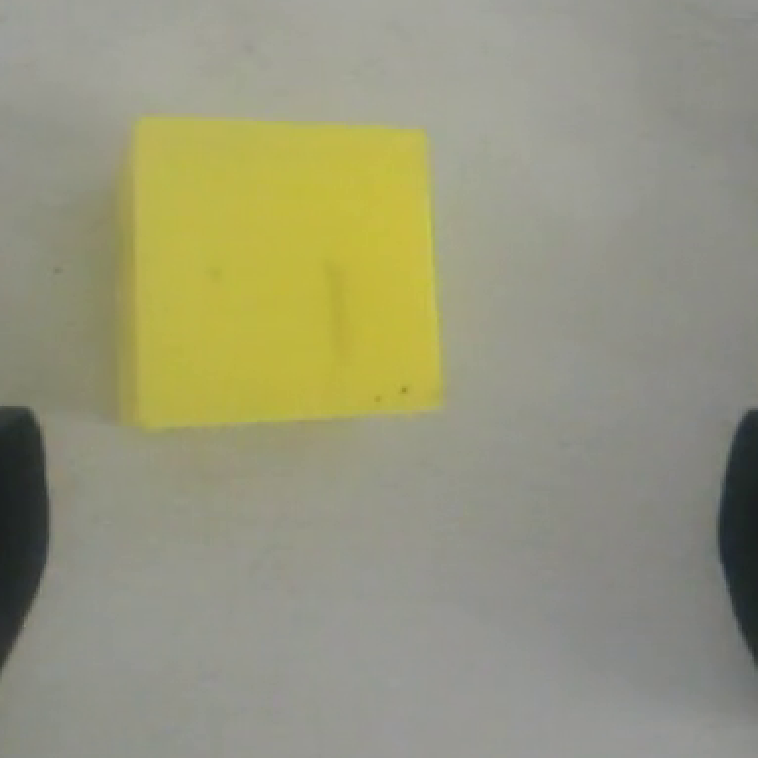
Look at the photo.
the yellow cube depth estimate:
7.3 inches
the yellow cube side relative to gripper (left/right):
left
